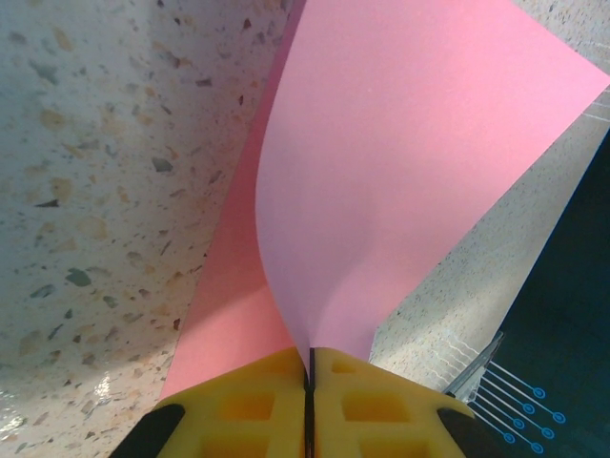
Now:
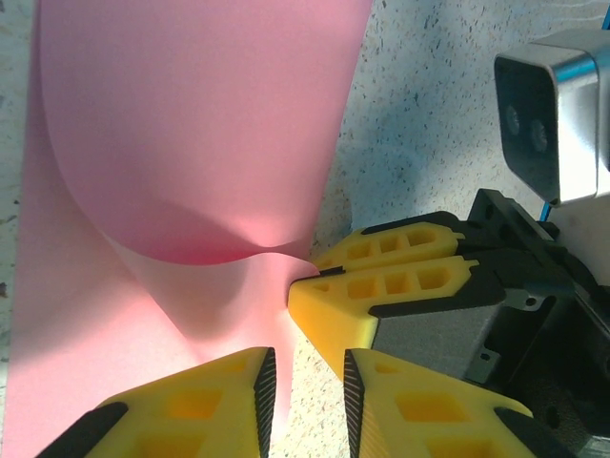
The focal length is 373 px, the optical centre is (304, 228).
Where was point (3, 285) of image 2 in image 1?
[178, 321]
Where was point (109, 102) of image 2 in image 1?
[284, 171]
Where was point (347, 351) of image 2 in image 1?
on the gripper
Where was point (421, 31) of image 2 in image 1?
hidden
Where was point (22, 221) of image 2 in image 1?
[204, 270]
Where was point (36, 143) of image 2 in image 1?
[230, 207]
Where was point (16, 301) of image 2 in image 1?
[182, 333]
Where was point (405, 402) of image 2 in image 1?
on the gripper
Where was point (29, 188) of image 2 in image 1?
[215, 243]
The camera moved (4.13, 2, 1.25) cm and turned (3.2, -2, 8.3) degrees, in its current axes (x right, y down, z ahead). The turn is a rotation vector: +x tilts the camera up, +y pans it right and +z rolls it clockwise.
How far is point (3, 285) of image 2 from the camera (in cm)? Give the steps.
Match in image 1: (178, 321)
Lens distortion: small
Corrected for the turn = (178, 321) rotated by (-3.2, 2, -8.3) degrees = (207, 359)
Disparity in x = 207 - 3 = 204 px
Pixels from centre = 207 - 304 = -97 px
Depth = (focal length * move right - pixels from centre * move ahead) / disparity = (373 * 4.13 - (-97) * 1.25) / 204 = (1540.49 - (-121.25)) / 204 = 1661.74 / 204 = 8.1 cm
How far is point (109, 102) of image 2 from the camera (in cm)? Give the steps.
Match in image 1: (284, 171)
Lens distortion: small
Corrected for the turn = (284, 171) rotated by (-3.2, 2, -8.3) degrees = (291, 195)
Disparity in x = 291 - 109 = 182 px
Pixels from centre = 291 - 304 = -13 px
Depth = (focal length * move right - pixels from centre * move ahead) / disparity = (373 * 4.13 - (-13) * 1.25) / 182 = (1540.49 - (-16.25)) / 182 = 1556.74 / 182 = 8.6 cm
